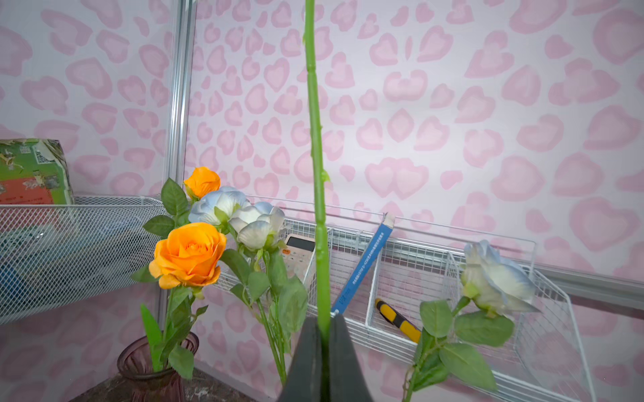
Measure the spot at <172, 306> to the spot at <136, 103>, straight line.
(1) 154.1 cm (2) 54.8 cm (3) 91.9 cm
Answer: (2)
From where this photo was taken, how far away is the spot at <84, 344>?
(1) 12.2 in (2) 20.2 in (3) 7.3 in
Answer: (2)
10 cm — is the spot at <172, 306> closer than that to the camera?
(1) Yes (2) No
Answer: (2)
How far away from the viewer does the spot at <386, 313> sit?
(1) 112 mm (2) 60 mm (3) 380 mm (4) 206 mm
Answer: (3)
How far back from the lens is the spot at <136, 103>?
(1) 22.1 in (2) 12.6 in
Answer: (1)
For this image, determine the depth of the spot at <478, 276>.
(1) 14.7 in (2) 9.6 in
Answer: (2)
